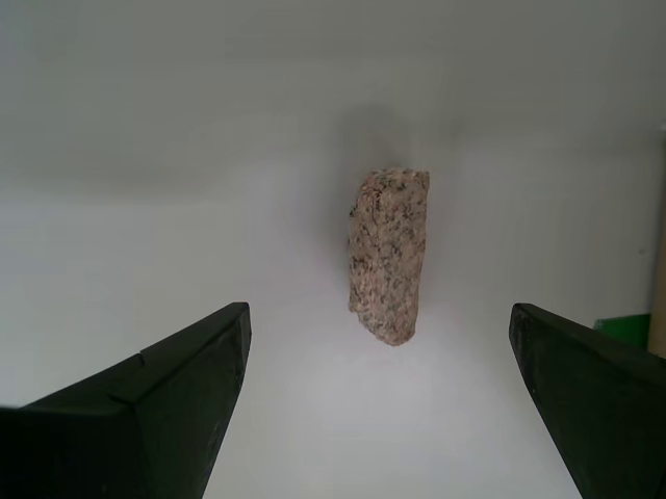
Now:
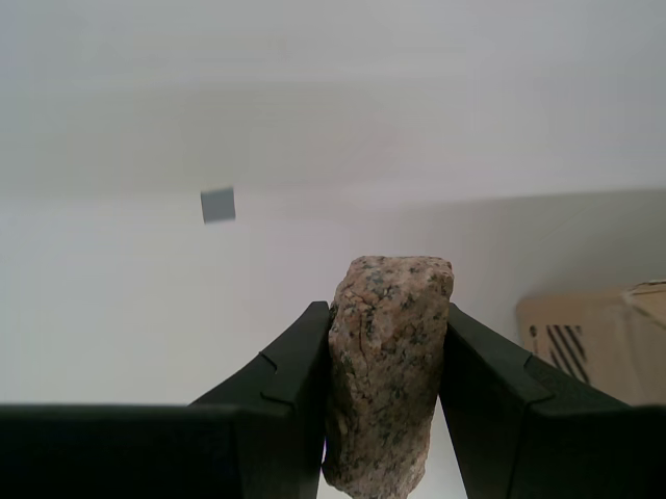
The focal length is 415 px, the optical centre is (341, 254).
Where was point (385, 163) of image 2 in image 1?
out of view
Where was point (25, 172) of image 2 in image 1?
out of view
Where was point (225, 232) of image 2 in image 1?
out of view
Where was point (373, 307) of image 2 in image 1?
moved
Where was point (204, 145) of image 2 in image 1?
out of view
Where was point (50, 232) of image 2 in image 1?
out of view
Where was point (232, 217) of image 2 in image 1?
out of view
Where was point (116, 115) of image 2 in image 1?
out of view
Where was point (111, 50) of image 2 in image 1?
out of view
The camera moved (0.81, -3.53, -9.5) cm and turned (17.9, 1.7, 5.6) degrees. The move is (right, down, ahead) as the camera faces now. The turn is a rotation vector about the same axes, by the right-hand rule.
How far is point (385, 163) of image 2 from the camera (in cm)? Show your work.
Match in image 1: out of view, so can't triangulate
Estimated depth ≈ 27.0 cm
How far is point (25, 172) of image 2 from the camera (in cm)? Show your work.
Match in image 1: out of view, so can't triangulate
Estimated depth ≈ 24.1 cm
